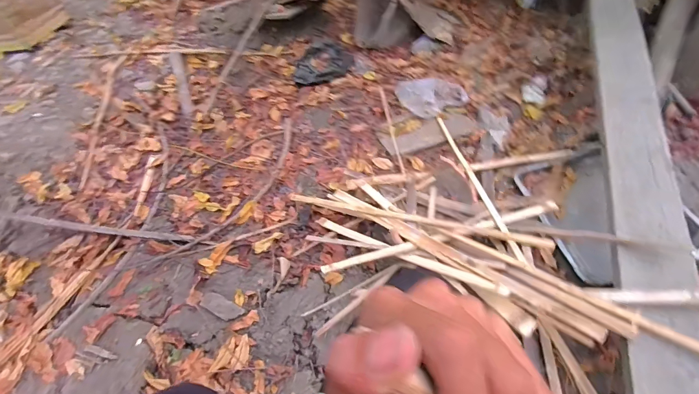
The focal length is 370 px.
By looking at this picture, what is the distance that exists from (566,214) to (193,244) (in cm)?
109.5

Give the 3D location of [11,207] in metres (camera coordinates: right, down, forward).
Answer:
(-1.179, 0.037, 1.273)

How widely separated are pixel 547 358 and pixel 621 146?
1.630ft

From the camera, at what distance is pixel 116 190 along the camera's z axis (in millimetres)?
1239

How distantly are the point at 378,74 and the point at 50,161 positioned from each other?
132.0cm

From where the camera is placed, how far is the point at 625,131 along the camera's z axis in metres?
0.843

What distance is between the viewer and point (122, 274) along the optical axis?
1.064m

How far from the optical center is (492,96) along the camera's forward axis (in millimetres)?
1369

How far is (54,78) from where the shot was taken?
1.555m

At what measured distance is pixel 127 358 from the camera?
94.1 centimetres

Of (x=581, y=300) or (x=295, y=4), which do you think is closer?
(x=581, y=300)

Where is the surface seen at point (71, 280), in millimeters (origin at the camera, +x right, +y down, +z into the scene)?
(-815, 244, 1071)

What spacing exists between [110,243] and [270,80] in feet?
2.940

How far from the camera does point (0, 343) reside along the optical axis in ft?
3.219

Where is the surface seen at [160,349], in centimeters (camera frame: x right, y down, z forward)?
(-47.3, 38.2, 91.6)

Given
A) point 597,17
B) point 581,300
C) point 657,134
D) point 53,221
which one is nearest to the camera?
point 581,300

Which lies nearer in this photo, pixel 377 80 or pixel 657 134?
pixel 657 134

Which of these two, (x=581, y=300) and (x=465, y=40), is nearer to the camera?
(x=581, y=300)

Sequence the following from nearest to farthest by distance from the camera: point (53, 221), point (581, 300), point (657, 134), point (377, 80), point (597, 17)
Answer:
point (581, 300)
point (657, 134)
point (597, 17)
point (53, 221)
point (377, 80)

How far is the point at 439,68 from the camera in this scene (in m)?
1.551

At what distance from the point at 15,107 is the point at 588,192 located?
2.118 meters

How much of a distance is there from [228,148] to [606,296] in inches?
46.96

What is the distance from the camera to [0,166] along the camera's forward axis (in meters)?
1.326
